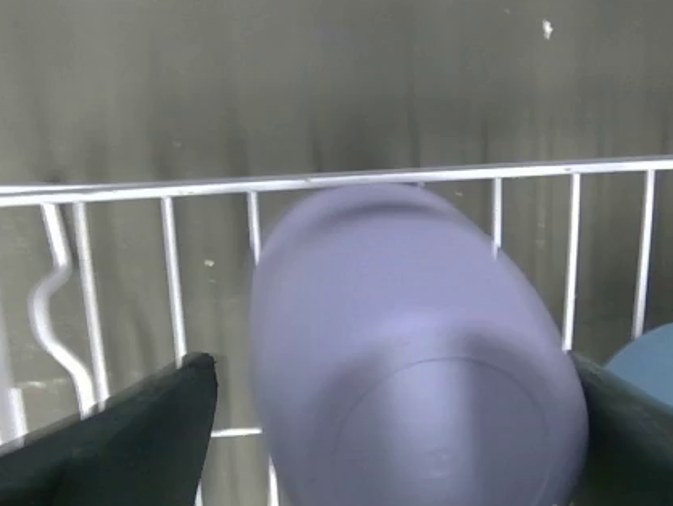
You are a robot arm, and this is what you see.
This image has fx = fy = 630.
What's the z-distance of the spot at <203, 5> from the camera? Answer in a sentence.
Its depth is about 22.8 cm.
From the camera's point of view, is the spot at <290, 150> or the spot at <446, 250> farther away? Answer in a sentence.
It would be the spot at <290, 150>.
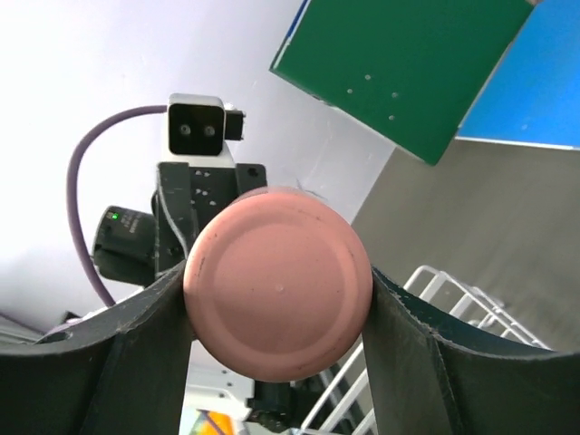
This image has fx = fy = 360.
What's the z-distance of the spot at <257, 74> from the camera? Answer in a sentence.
Its depth is about 69.7 cm.
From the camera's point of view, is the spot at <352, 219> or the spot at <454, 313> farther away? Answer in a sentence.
It would be the spot at <352, 219>.
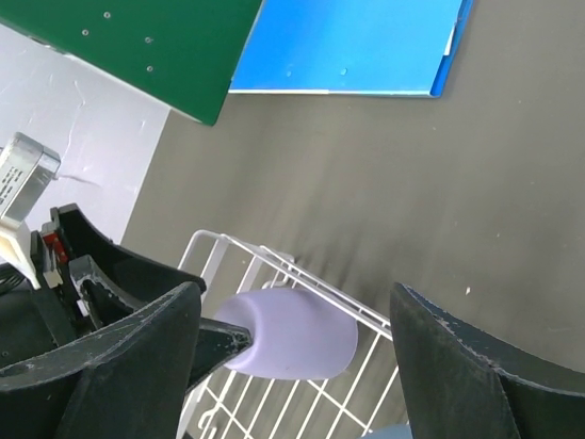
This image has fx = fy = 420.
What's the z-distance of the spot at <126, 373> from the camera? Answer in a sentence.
Its depth is about 8.4 cm.
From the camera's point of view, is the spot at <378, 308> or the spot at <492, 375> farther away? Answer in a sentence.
It would be the spot at <378, 308>.
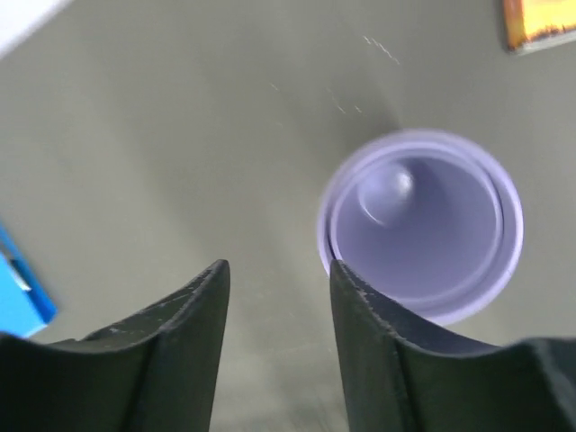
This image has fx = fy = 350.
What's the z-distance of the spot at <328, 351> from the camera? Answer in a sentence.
Its depth is about 32.3 cm.
